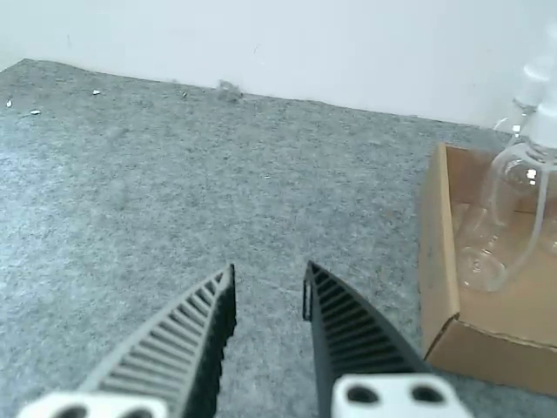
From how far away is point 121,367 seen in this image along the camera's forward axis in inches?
3.29

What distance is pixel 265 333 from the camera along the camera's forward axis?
0.242 m

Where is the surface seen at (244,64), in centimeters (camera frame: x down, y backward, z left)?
(-17.3, -46.6, 3.8)

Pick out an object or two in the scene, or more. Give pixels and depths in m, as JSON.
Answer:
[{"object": "box", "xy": [435, 262], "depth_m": 0.237}]

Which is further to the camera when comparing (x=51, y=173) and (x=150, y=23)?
(x=150, y=23)

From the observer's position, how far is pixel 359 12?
1.306ft

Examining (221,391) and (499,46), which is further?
(499,46)

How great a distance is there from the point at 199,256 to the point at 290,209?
0.281 ft

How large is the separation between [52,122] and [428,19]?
1.325 ft

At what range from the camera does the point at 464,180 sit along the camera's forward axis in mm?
323

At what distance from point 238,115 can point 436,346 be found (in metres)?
0.322

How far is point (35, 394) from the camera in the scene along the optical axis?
212 mm

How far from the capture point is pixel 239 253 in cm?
29.0

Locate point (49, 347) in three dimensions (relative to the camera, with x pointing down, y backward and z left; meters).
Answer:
(0.081, -0.232, 0.134)

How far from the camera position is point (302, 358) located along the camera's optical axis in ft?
0.756

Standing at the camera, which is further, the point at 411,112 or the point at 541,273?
the point at 411,112

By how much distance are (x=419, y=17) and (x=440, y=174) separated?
0.661 feet

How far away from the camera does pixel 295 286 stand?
0.268 meters
